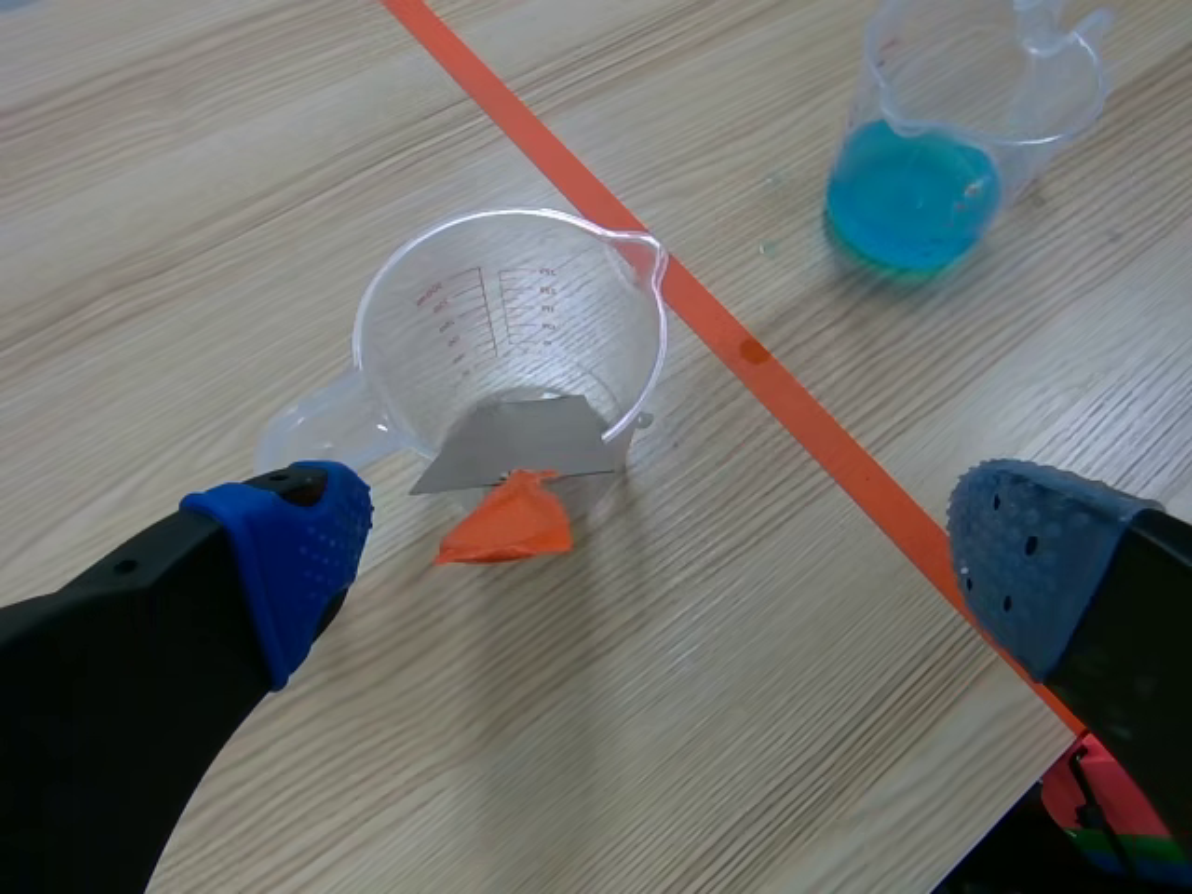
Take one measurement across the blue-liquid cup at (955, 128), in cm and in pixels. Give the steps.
True span: about 8.0 cm
Endpoints: (854, 103), (1054, 153)
Span in pixels = sqrt((1054 - 854)^2 + (153 - 103)^2) = 206 px
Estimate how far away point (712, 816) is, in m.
0.242
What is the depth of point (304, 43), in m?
0.397
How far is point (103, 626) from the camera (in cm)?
6.8
